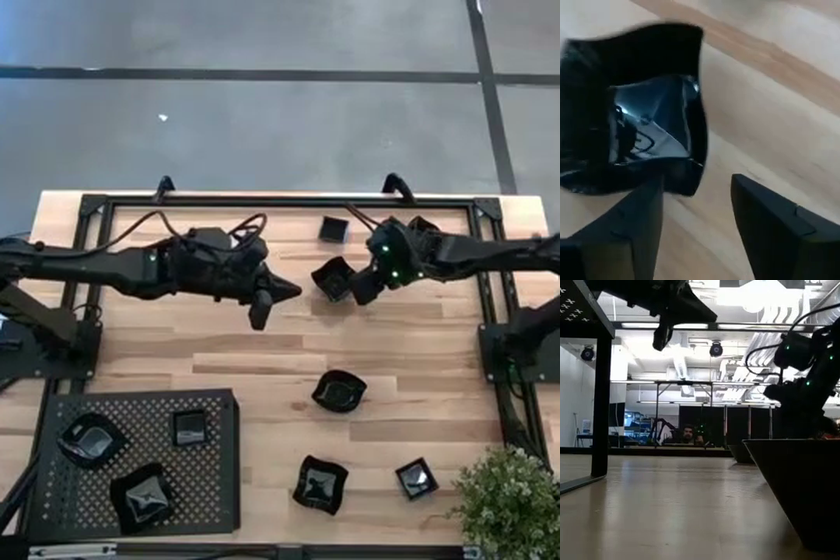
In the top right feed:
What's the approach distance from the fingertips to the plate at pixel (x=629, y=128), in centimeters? The plate at pixel (x=629, y=128) is 5.3 cm ahead.
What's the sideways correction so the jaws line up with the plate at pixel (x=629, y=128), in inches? 1.6 in to the left.
